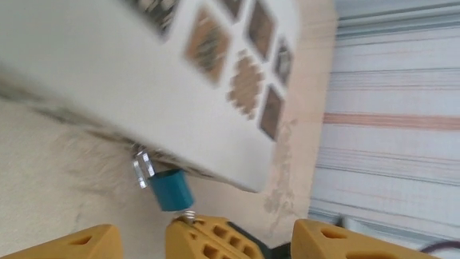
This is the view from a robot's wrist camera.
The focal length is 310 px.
Quick one: fingertip distance to the padlock seen at <170, 189>?
Answer: roughly 104 mm
